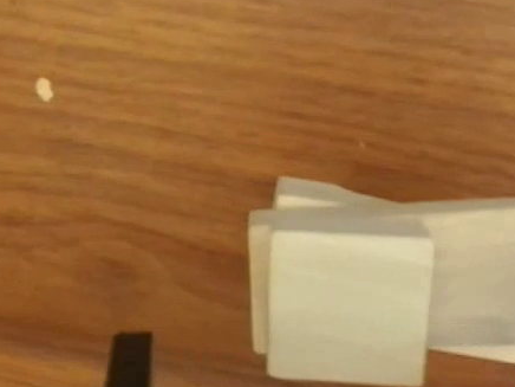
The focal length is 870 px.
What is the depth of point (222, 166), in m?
0.220
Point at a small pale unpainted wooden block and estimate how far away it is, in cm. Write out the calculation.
Position in the image: (351, 260)
Endpoints: (344, 381), (354, 215)
Size in the image = sqrt((354 - 344)**2 + (381 - 215)**2) = 166 px
Real size ~ 3.6 cm
Distance = focal length * real size / size in the image = 870 * 3.6 / 166 = 18.9 cm
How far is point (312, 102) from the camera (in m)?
0.214
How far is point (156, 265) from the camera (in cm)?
22.8
